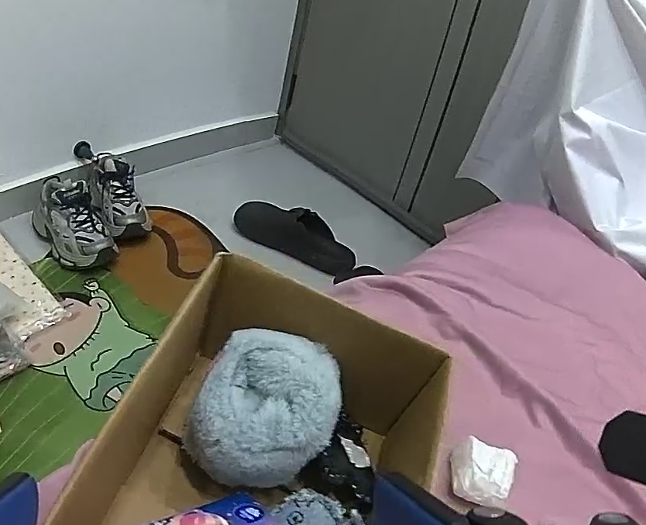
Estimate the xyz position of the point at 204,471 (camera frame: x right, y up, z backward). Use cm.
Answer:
(-6.3, -11.3, -29.3)

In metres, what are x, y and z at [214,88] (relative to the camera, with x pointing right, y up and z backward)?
(-0.262, 0.452, -1.426)

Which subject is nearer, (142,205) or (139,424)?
(139,424)

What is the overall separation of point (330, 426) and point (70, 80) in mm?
1073

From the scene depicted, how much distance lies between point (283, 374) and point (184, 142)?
1.240 metres

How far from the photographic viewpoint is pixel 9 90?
995 millimetres

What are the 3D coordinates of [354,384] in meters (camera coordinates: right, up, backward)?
(0.020, -0.074, -0.353)

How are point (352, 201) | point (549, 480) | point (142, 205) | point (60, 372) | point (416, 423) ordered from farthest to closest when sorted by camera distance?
point (352, 201) > point (142, 205) > point (60, 372) > point (549, 480) > point (416, 423)

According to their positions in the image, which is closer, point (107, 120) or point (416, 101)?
point (107, 120)

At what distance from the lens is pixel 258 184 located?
145.4cm

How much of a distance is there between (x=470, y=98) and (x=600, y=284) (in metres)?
0.762

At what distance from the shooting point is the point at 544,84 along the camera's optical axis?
0.764 meters

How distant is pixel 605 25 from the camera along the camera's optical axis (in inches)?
26.70

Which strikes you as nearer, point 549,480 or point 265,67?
point 549,480

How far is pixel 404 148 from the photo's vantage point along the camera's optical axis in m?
1.418

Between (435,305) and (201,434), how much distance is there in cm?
26.2

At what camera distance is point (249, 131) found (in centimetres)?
158.8

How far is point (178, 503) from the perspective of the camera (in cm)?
29.4

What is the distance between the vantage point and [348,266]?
4.014 ft

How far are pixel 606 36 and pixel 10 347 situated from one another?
1.014m

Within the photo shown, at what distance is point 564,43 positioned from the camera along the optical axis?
0.710 metres

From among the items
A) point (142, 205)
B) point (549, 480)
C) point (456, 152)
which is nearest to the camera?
point (549, 480)

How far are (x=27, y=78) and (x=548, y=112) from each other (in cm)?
94.7
